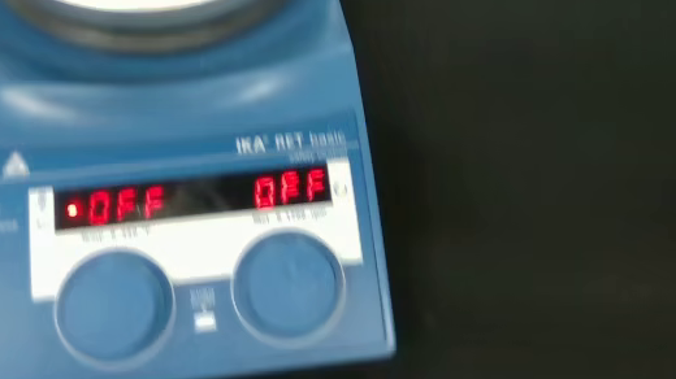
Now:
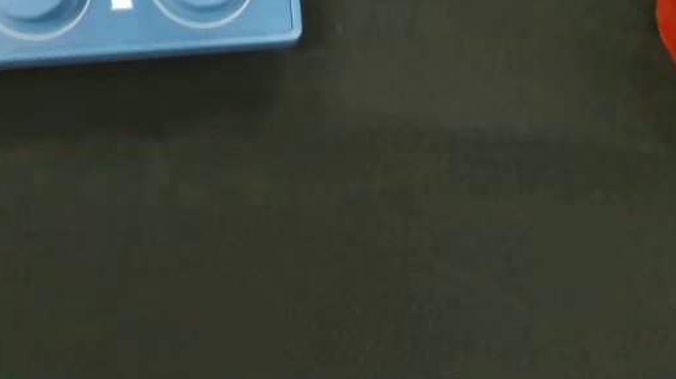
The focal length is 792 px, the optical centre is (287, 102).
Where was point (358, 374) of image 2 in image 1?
out of view
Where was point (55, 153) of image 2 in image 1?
out of view
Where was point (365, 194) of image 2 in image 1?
out of view
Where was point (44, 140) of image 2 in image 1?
out of view
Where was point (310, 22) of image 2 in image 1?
[398, 313]
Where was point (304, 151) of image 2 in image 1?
out of view
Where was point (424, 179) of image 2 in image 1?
out of view
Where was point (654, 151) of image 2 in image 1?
out of view
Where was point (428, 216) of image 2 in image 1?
out of view
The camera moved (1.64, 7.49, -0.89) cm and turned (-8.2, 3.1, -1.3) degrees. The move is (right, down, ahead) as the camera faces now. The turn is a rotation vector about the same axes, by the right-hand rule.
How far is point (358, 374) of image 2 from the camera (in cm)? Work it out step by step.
Same point in image 1: out of view, so can't triangulate
Estimated depth ≈ 28.8 cm
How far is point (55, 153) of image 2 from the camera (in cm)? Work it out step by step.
Same point in image 1: out of view, so can't triangulate
Estimated depth ≈ 31.0 cm
